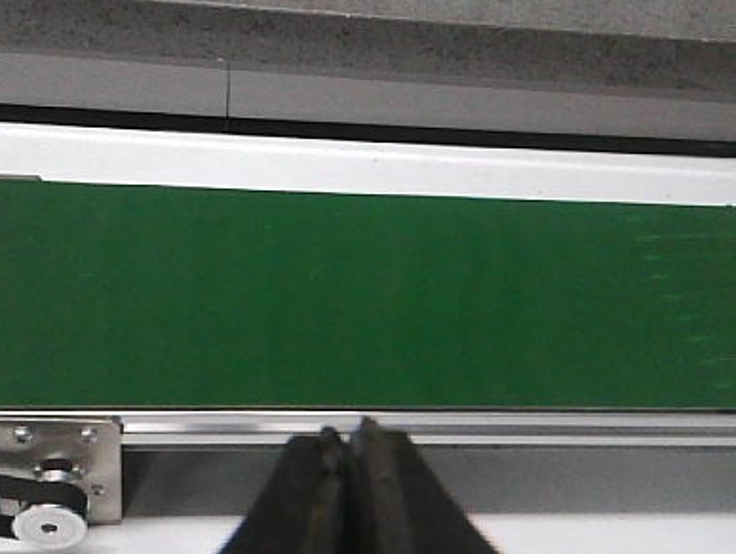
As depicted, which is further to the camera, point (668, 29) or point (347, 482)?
point (668, 29)

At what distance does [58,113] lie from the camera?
2.073ft

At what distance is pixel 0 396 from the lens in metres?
0.36

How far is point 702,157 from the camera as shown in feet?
2.31

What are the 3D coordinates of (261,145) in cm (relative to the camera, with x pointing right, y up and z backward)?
(-7.3, 9.0, -63.8)

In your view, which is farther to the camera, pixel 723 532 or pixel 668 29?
pixel 668 29

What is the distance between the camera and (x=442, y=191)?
62.5 cm

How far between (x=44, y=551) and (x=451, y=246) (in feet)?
0.77

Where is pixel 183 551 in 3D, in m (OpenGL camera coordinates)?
(-0.079, -0.118, -0.400)

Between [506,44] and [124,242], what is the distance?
0.31 m

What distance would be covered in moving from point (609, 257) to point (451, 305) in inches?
3.75

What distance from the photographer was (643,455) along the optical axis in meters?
0.47

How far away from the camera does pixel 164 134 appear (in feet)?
2.08

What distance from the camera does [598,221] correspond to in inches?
19.57

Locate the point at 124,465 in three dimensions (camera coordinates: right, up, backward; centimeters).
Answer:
(-10.9, -8.5, -41.7)

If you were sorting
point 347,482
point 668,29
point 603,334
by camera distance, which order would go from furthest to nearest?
point 668,29 > point 603,334 > point 347,482

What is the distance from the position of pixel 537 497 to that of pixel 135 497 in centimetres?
18.7

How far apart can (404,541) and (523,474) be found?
14.94 inches

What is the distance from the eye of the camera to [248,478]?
0.43 m

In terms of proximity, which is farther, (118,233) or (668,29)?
(668,29)

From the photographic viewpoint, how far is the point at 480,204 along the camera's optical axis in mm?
496

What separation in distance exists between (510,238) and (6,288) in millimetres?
243

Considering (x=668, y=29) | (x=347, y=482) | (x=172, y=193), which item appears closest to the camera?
(x=347, y=482)
